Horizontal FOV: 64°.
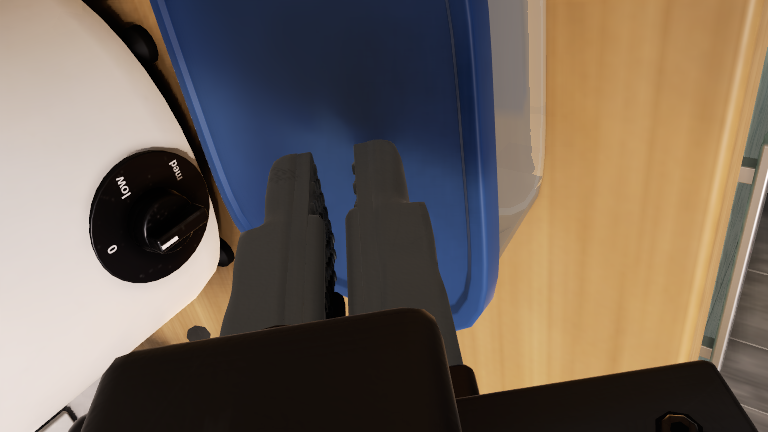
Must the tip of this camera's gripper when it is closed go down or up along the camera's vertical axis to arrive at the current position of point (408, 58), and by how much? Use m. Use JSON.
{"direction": "up", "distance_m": 0.035}

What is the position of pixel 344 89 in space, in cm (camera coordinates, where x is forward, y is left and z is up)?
(18.0, 1.2, 3.7)

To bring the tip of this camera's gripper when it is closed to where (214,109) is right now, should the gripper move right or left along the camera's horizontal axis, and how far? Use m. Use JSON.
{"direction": "left", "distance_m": 0.051}

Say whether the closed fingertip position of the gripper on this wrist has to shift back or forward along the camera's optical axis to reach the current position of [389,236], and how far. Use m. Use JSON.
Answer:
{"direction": "back", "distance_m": 0.042}

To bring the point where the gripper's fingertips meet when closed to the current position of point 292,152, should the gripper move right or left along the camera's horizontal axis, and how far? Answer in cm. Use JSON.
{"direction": "left", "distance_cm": 2.1}

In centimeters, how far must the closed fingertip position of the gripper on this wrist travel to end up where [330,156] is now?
4.6

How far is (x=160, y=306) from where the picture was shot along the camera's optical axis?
0.359 metres

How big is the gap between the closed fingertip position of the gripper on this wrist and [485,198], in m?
0.041

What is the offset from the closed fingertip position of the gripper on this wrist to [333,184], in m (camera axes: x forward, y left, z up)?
(0.051, 0.007, 0.005)

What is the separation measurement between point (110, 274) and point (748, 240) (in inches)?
12.96

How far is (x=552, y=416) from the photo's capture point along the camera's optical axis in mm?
69

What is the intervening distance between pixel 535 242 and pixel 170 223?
180 mm

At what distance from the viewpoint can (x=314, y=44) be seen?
0.581 ft

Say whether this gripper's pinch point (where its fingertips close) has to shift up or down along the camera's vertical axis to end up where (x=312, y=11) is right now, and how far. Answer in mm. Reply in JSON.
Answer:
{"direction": "up", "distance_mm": 51}

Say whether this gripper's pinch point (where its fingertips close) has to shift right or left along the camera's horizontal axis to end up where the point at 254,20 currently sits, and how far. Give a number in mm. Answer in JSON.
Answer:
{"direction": "left", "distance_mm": 29}

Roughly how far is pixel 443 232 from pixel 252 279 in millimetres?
88

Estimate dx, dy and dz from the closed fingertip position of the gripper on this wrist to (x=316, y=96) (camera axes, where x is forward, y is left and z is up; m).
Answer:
(0.031, 0.010, 0.031)

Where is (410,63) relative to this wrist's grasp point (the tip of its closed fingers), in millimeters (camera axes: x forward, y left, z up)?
(3, -17, 34)

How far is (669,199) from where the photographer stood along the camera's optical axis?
205 mm

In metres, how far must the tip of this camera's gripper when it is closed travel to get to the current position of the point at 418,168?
0.032
